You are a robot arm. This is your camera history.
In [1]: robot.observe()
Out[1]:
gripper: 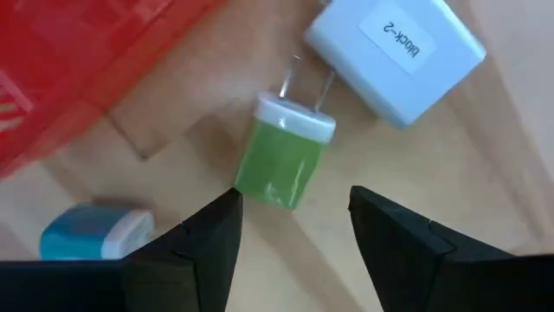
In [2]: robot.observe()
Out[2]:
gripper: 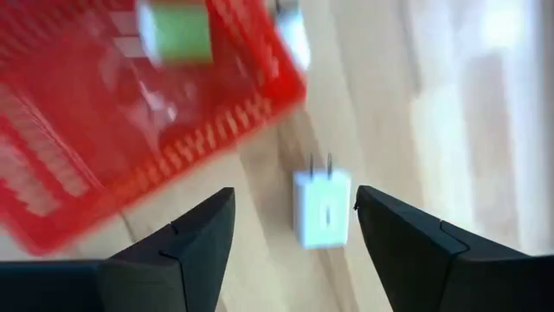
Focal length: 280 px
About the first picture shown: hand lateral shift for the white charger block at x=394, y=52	2.9 centimetres right
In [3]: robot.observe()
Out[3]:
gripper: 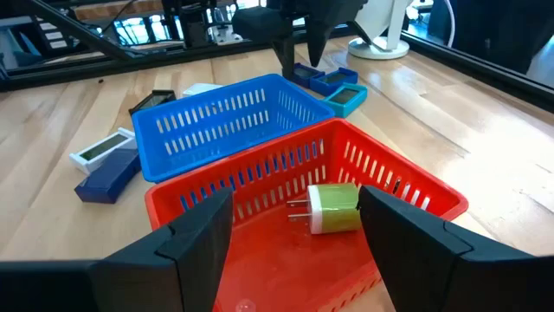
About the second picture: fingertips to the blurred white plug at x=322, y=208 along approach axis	7.8 centimetres
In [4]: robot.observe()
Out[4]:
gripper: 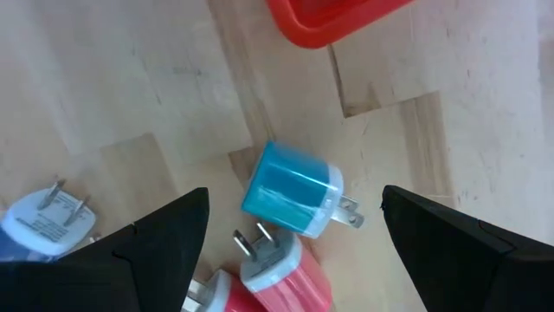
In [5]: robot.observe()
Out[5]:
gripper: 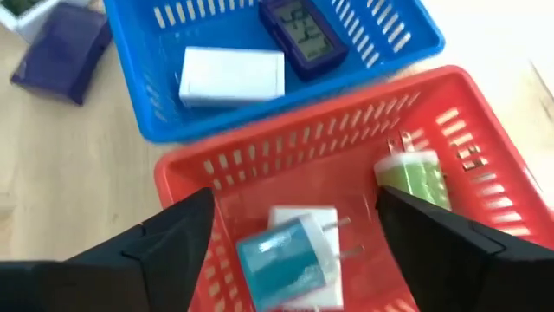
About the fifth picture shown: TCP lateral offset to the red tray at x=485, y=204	9.8 centimetres right
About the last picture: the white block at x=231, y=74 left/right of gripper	Left
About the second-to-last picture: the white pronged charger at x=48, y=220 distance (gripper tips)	11.6 centimetres
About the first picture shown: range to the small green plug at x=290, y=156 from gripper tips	1.9 centimetres
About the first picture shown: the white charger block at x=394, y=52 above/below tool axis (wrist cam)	5.5 centimetres up
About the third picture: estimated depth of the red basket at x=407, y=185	18.2 centimetres
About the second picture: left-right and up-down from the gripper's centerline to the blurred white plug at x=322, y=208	2.2 centimetres right and 4.9 centimetres down
